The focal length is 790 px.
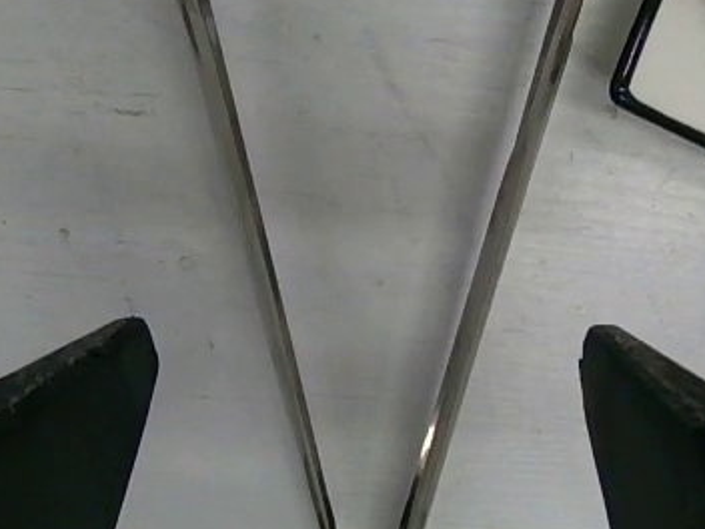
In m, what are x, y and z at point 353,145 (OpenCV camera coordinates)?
(0.000, -0.032, 0.213)

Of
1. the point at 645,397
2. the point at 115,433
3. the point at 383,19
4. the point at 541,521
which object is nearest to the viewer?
the point at 645,397

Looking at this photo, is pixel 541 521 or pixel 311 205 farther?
pixel 541 521

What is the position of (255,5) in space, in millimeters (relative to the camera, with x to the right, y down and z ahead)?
(-25, -66, 200)

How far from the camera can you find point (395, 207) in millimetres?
218

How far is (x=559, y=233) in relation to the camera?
219 millimetres

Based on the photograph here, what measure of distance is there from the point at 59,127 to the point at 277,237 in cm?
6.6

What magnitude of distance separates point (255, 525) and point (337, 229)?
10.8 centimetres

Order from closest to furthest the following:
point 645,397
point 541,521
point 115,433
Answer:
point 645,397, point 115,433, point 541,521

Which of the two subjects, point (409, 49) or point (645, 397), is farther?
point (409, 49)

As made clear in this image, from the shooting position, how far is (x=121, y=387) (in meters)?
0.14

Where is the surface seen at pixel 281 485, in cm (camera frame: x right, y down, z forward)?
(-2.3, 7.1, 25.5)

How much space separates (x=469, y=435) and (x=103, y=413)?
0.14 m

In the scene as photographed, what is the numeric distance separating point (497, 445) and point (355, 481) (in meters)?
0.05

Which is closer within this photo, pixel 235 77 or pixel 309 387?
pixel 235 77

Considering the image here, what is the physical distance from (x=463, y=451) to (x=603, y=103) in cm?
11.5

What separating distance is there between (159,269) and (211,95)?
53 millimetres

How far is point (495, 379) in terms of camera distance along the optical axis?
0.24 m

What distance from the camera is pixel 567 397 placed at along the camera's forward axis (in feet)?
0.78

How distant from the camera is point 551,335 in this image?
231mm

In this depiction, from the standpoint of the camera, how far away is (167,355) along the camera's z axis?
239mm

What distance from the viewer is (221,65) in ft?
0.68

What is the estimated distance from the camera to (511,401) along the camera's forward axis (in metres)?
0.24
